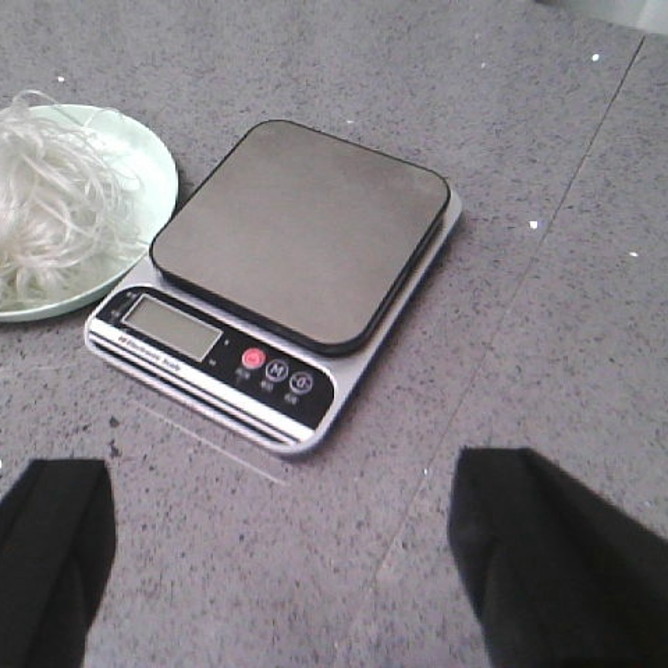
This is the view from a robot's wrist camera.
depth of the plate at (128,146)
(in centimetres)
48.5 cm
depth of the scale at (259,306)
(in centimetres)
36.6 cm
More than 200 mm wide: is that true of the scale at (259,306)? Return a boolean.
False
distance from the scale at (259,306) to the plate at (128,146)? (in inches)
7.5 in
